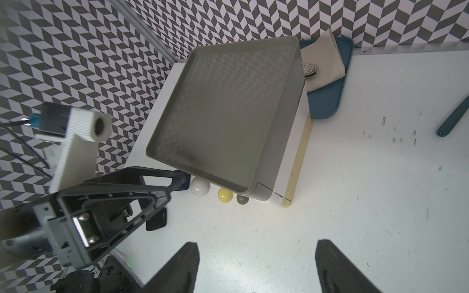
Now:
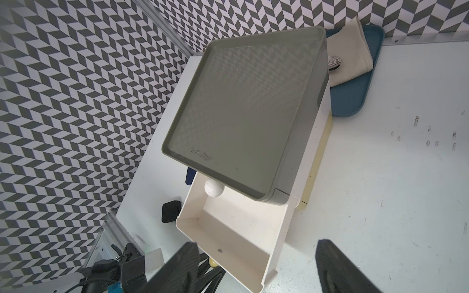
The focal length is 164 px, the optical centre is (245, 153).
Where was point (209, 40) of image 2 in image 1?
[193, 47]
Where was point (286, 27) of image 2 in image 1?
[267, 36]
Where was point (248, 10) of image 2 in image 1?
[230, 20]
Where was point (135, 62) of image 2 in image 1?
[116, 68]
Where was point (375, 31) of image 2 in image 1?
[346, 42]
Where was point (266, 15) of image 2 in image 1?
[248, 25]
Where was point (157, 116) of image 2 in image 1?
[140, 123]
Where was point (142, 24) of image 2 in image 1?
[124, 30]
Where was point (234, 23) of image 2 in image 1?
[217, 31]
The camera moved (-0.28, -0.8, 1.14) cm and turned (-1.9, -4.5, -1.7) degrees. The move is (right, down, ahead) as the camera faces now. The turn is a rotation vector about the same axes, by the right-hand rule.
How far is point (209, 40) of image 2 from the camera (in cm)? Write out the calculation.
Match in image 1: (193, 47)
Lens distortion: small, but non-square pixels can throw off triangulation
Estimated depth ≈ 61.0 cm
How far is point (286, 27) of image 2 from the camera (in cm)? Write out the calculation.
Match in image 1: (267, 36)
Lens distortion: small, but non-square pixels can throw off triangulation
Estimated depth ≈ 44.5 cm
